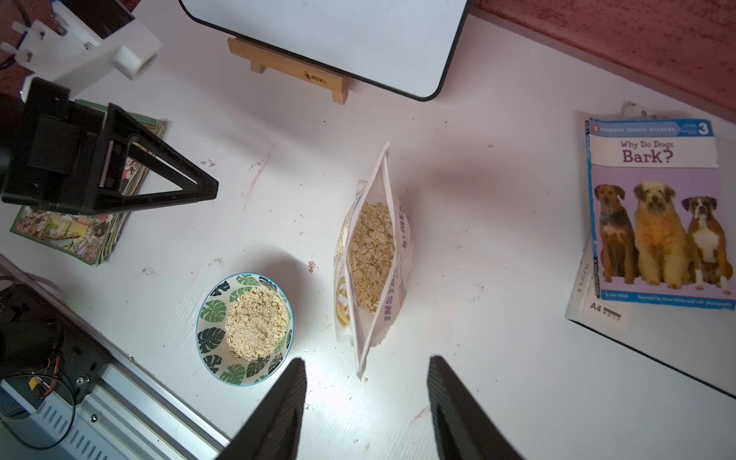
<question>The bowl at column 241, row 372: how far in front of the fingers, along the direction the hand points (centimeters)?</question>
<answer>about 14.3 cm</answer>
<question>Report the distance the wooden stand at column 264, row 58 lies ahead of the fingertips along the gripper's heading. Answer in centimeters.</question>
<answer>about 38.3 cm</answer>
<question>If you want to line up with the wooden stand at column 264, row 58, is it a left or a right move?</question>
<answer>left</answer>
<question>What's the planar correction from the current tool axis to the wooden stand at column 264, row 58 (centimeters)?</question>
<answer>left by 15.1 cm, up by 12.4 cm</answer>
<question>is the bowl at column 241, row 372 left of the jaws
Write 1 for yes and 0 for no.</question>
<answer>1</answer>
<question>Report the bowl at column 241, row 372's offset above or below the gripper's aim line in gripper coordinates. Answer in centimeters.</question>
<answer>down by 20.2 cm</answer>
